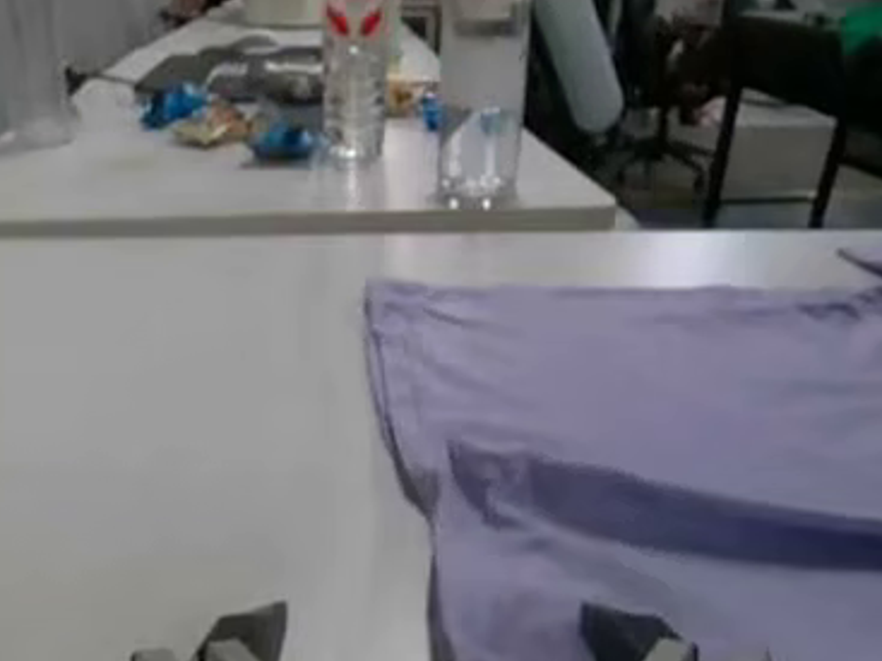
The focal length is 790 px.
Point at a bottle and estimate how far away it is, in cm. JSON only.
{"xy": [354, 30], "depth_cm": 69.8}
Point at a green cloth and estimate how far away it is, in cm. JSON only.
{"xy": [861, 32], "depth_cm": 212.6}
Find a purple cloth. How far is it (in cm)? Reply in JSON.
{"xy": [830, 474], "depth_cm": 30.4}
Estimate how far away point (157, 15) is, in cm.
433.2
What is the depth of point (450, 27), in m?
0.574
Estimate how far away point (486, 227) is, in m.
0.622
